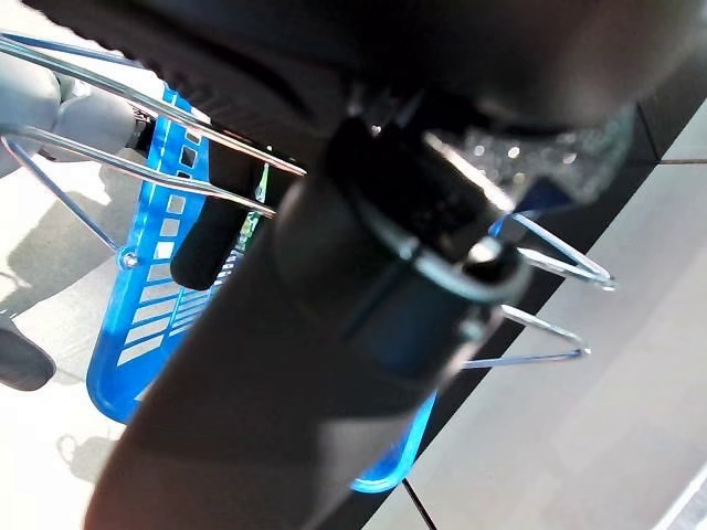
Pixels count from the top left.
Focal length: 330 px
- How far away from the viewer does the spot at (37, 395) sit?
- approximately 513 millimeters
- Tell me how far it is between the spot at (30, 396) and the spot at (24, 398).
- approximately 8 millimeters
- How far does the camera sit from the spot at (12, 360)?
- approximately 466 millimeters
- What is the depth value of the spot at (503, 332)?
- approximately 587 millimeters
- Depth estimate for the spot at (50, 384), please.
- approximately 516 millimeters
